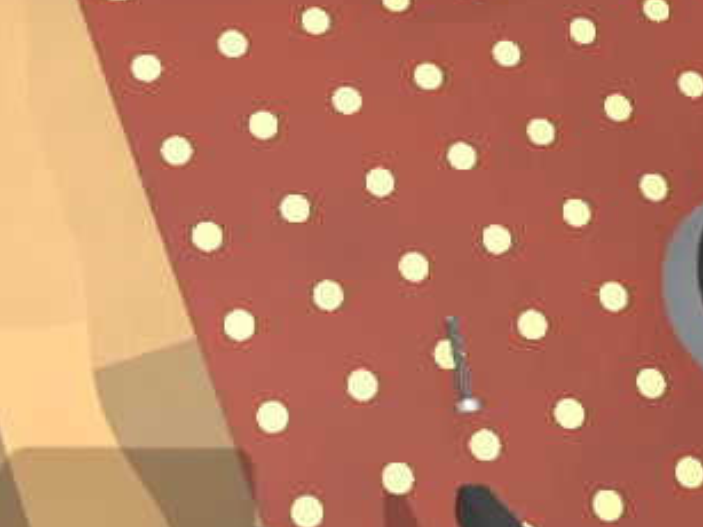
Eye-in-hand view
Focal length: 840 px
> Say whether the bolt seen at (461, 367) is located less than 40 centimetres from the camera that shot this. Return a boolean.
true
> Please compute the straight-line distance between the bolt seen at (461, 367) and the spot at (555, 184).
~6.3 centimetres
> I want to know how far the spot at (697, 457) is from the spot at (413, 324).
Just about 8.5 centimetres.
